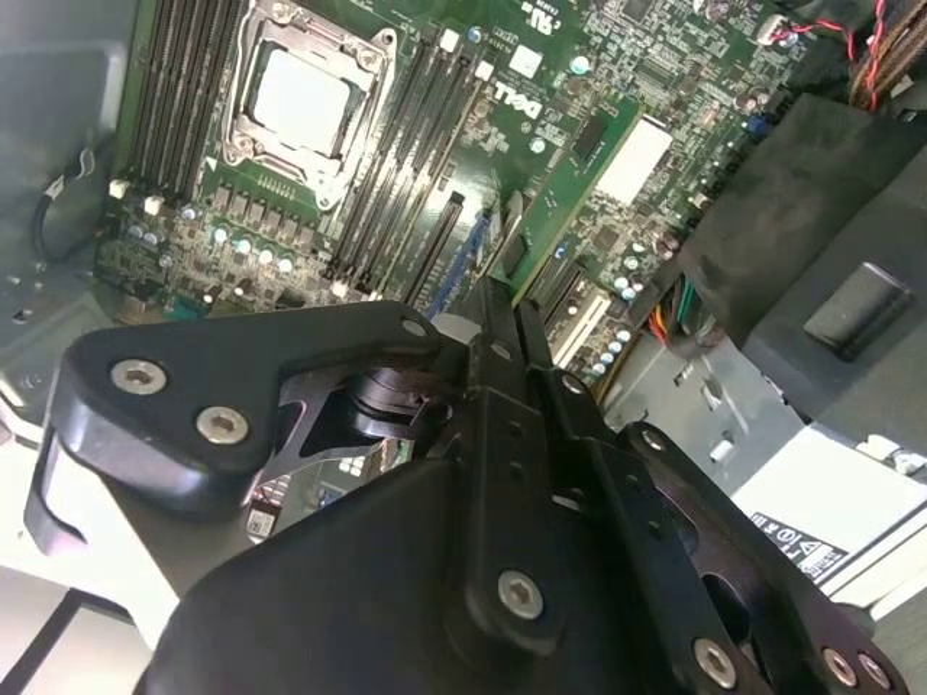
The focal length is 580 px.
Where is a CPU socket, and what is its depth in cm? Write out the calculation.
Position in the image: (310, 83)
Opposite edges: (231, 88), (376, 124)
Span in the image = √((376 − 231)² + (124 − 88)²) = 149 px
Actual span ≈ 7.7 cm
Distance from the camera = focal length × actual span ÷ span in the image = 580 × 7.7 ÷ 149 = 30.0 cm
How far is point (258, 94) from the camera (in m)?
0.297
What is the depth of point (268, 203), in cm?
33.3
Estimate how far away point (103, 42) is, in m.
0.278
